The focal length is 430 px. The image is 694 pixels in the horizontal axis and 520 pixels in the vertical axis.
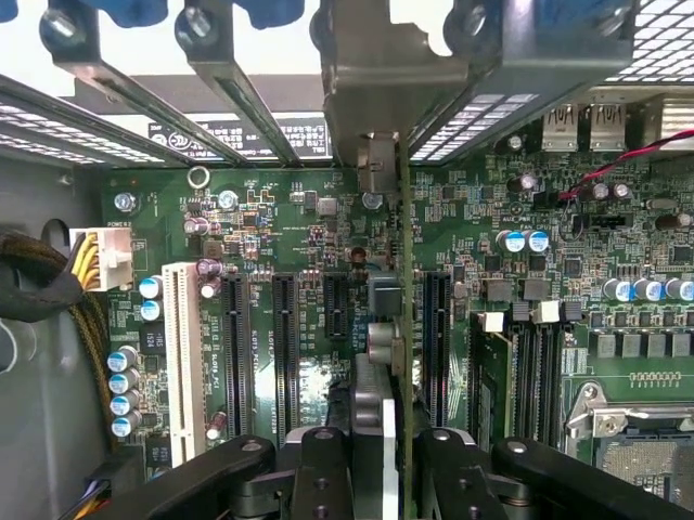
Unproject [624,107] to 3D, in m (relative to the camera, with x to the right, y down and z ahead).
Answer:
(0.101, -0.057, 0.154)

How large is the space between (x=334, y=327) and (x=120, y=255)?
0.086 meters

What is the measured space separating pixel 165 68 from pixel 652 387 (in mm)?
213

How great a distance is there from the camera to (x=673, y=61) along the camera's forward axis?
11.6 centimetres

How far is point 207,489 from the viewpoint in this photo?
8.5cm

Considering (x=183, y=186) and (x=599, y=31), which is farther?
(x=183, y=186)

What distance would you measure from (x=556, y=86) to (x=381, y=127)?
42mm

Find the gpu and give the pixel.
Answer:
(388,363)

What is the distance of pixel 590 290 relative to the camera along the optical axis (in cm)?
17.7

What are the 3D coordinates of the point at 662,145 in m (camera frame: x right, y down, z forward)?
(0.098, -0.037, 0.131)

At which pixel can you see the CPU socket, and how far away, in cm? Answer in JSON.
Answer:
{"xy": [640, 433], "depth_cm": 18.0}

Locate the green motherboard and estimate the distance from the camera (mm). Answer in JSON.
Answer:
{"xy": [304, 228], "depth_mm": 174}

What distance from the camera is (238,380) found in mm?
177

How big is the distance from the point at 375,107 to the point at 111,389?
0.525 feet

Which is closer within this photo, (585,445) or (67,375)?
(67,375)

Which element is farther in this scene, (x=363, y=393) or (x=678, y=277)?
(x=678, y=277)

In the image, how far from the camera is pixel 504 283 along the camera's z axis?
0.565ft

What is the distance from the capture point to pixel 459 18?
6.3cm

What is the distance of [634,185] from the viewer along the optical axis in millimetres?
173

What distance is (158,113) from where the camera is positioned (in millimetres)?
96
